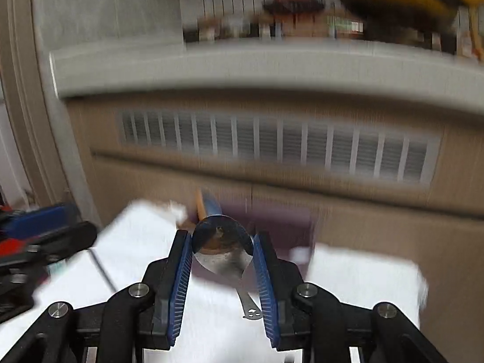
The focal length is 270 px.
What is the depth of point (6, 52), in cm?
45.6
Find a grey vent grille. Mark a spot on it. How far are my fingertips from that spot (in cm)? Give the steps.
Where the fingertips would meet: pixel (224, 241), depth ≈ 12.9 cm
Grey vent grille: pixel (372, 153), depth ≈ 34.2 cm
Forward = object depth - fingertip depth = 34.2 - 12.9 = 21.3 cm
Right of the fingertips ≈ 21.1 cm
Down from the fingertips ≈ -5.5 cm
Total distance = √(forward² + right² + down²) = √(21.3² + 21.1² + (-5.5)²) = 30.5 cm
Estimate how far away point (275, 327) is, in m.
0.065
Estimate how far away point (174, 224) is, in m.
0.533
